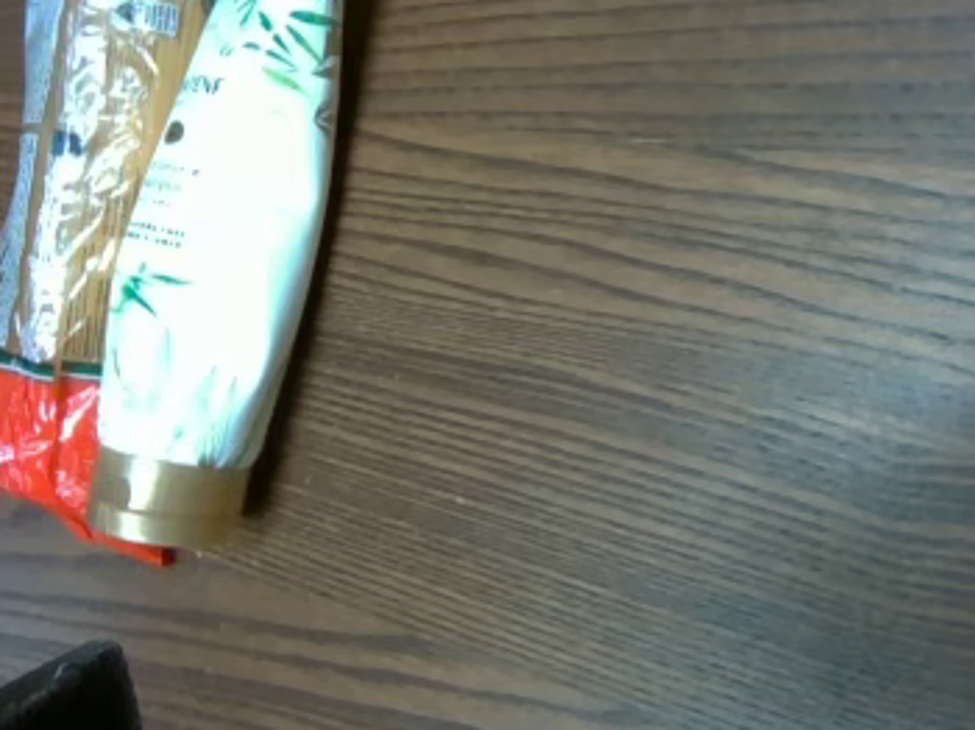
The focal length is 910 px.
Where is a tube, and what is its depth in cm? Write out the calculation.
Position in the image: (227, 221)
Opposite edges: (140, 193), (315, 237)
Apparent span = √((315 − 140)² + (237 − 193)²) = 180 px
Physical span ≈ 5.7 cm
Depth = focal length × physical span / apparent span = 910 × 5.7 / 180 = 28.8 cm
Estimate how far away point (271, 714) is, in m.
0.311
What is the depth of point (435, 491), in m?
0.290
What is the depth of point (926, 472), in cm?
23.3
